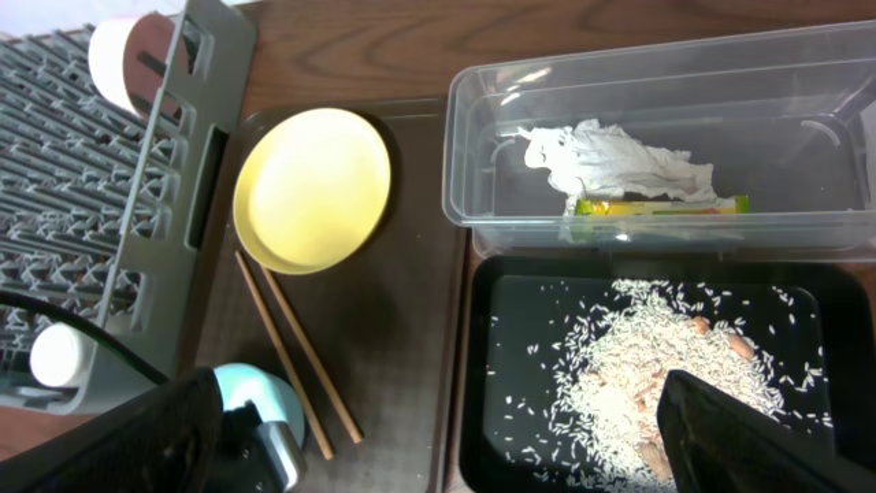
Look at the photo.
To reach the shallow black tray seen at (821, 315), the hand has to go right.
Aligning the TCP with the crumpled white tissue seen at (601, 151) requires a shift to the right.
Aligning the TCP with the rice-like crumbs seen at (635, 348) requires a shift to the right.
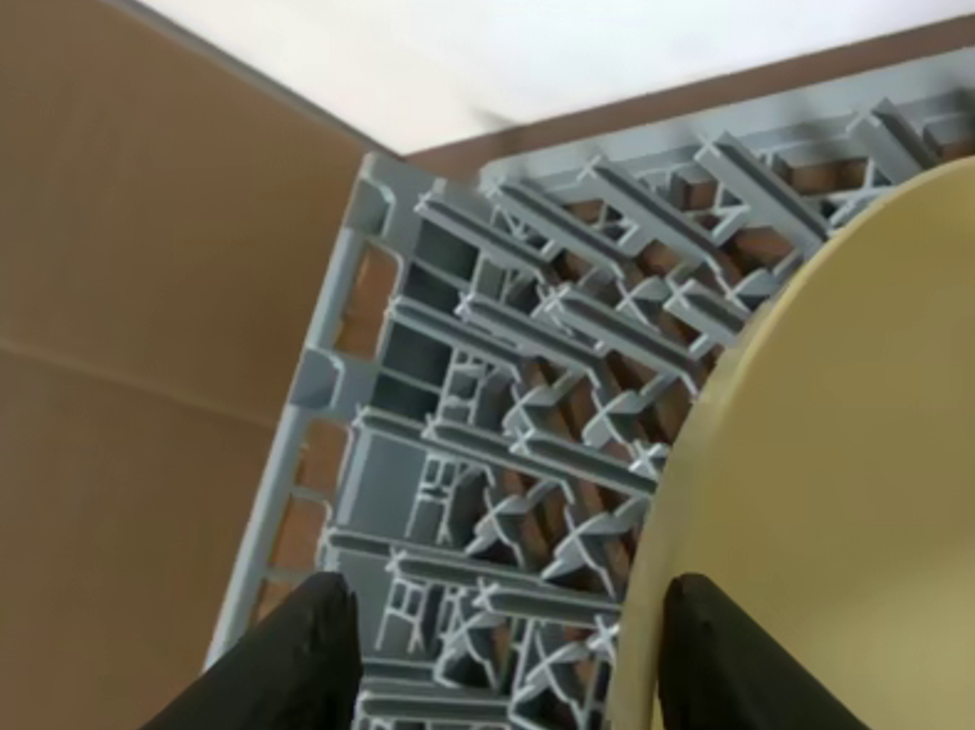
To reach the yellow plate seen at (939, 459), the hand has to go right.
